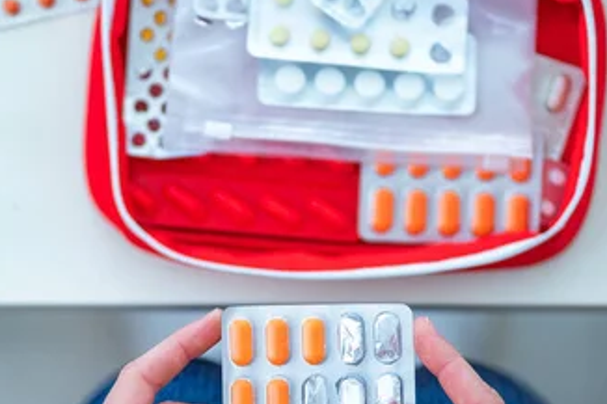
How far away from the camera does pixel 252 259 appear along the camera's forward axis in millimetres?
533

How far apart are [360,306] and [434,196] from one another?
10cm

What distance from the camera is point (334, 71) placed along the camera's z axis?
0.54 meters

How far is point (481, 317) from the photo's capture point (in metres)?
0.87

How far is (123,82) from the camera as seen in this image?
1.82ft

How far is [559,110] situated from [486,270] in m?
0.11

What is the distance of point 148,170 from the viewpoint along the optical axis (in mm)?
553

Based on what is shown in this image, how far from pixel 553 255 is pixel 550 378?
0.37 m

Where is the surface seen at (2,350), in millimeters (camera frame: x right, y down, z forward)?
(-296, 146, 880)

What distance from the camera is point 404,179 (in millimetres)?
552

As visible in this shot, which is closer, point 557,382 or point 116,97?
point 116,97

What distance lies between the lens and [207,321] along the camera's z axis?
0.47 m

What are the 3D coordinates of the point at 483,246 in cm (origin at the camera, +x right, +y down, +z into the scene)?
(10, 3, 53)

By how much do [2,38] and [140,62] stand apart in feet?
0.29

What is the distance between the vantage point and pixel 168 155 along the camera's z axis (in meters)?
0.55

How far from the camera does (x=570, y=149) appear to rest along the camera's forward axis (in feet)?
1.84

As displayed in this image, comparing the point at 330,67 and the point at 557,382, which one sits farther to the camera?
the point at 557,382

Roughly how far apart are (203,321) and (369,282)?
0.12 meters

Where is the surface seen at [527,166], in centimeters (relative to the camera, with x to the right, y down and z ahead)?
(13, -2, 55)

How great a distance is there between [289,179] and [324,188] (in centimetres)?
2

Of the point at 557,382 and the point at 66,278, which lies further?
the point at 557,382
